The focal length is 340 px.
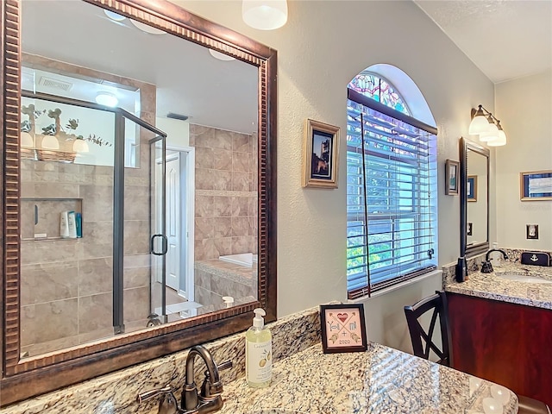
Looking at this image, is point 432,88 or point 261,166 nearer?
point 261,166

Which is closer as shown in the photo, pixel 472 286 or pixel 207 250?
pixel 207 250

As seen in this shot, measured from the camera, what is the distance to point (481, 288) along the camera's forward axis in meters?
2.19

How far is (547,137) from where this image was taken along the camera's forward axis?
295 cm

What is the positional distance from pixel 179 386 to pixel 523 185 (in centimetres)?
339

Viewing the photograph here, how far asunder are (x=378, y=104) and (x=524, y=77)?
2224mm

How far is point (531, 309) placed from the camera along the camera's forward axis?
193 cm

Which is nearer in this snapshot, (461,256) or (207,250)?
(207,250)

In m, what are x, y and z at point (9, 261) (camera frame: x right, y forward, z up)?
(-0.53, 0.67, -0.11)

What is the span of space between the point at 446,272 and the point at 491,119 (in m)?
1.31

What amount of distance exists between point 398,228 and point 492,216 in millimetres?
1719

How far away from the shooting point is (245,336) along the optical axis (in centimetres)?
104

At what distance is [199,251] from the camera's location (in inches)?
44.5

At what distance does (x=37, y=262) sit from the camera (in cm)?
77

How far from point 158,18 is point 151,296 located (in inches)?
30.4

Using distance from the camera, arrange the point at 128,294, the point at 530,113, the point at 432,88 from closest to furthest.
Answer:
the point at 128,294 < the point at 432,88 < the point at 530,113

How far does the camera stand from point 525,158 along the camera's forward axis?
10.1 ft

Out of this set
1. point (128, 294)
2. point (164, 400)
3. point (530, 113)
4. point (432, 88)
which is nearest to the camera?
point (164, 400)

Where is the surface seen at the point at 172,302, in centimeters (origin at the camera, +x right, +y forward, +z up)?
(-31, 100, -28)

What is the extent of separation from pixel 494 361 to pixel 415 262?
0.75m

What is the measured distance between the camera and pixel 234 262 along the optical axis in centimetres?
114

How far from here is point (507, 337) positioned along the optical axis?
2.03m

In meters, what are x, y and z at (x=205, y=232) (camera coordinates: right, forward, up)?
(-0.23, 1.12, -0.08)
